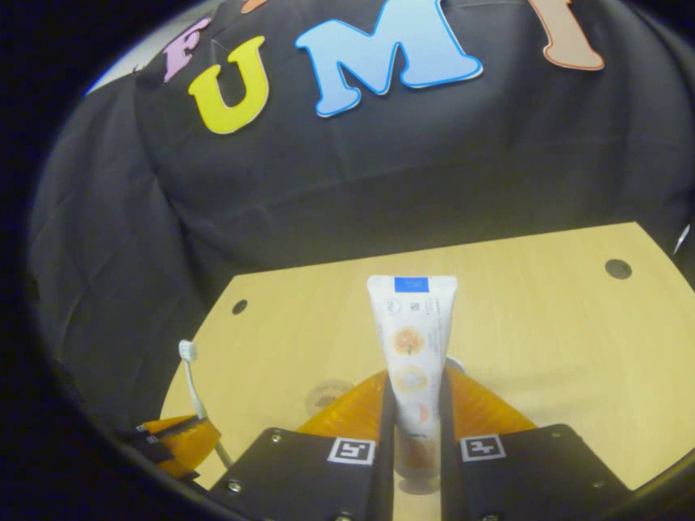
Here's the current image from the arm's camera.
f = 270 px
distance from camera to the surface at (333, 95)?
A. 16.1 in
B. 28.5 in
A. 16.1 in
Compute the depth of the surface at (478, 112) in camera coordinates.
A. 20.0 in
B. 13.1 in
B. 13.1 in
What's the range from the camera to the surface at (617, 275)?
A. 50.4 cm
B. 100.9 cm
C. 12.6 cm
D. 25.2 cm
D. 25.2 cm
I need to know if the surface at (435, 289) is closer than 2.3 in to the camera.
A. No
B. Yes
A. No
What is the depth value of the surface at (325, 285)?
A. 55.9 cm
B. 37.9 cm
A. 55.9 cm
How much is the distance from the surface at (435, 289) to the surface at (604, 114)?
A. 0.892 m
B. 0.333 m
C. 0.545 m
C. 0.545 m
